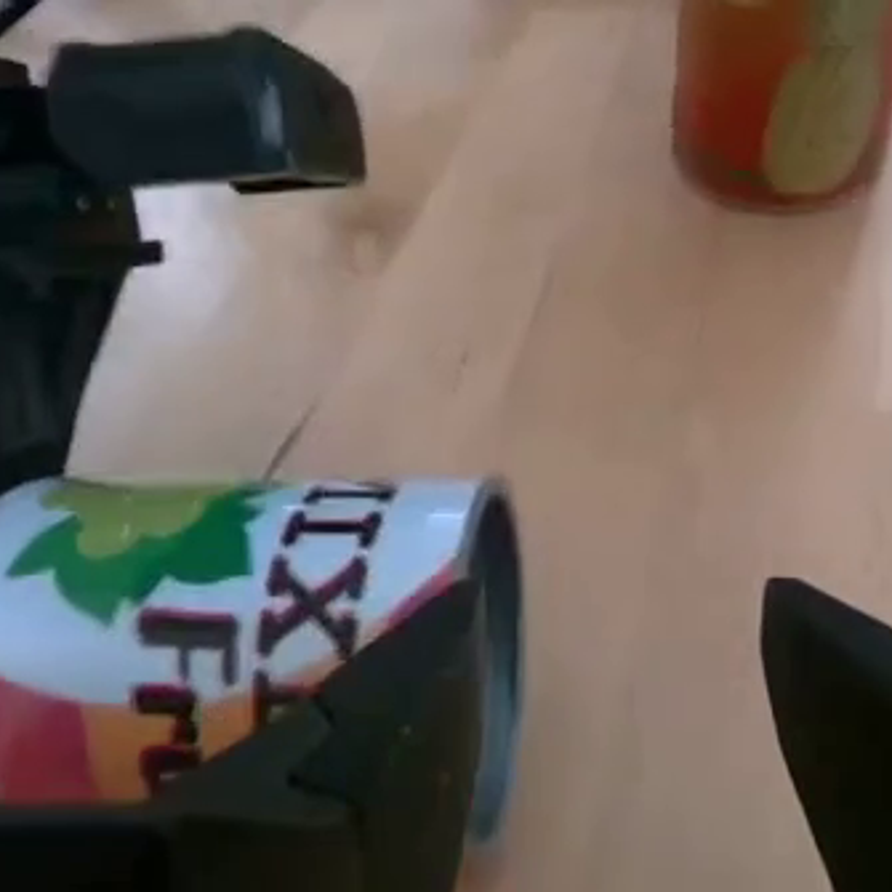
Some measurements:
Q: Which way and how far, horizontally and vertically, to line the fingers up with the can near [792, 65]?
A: Right 4.8 centimetres, up 7.7 centimetres
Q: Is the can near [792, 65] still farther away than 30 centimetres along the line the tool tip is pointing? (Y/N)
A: N
